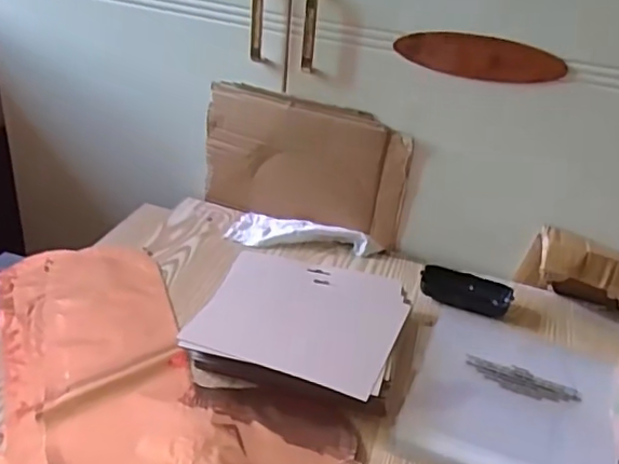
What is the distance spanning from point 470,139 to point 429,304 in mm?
215

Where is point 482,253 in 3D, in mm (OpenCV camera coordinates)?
(229, 28, 824)

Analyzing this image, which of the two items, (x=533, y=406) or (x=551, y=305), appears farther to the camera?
(x=551, y=305)

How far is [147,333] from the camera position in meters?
0.676

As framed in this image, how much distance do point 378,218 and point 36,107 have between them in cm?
62.7

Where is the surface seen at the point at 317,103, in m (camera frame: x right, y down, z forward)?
(0.010, -0.166, 0.809)

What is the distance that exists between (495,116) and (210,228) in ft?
1.325

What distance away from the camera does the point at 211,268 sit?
2.588 ft

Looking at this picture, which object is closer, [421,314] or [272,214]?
[421,314]

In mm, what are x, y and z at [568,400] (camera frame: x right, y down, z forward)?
(260, 169, 619)

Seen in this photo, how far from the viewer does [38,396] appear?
57.7cm

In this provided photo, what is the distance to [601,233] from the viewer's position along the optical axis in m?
0.775

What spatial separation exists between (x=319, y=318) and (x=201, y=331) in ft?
0.418

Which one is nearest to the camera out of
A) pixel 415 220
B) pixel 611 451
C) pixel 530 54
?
pixel 611 451

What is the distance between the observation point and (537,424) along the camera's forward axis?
1.947ft

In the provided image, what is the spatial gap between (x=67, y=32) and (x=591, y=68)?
2.712 ft

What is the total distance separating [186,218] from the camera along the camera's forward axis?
2.904ft

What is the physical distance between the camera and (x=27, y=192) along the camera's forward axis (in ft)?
3.631

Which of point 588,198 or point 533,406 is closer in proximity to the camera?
point 533,406

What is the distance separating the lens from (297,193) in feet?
2.894

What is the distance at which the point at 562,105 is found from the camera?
73.2cm

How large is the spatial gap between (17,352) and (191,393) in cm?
18.2

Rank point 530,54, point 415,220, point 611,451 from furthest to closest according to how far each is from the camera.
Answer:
1. point 415,220
2. point 530,54
3. point 611,451
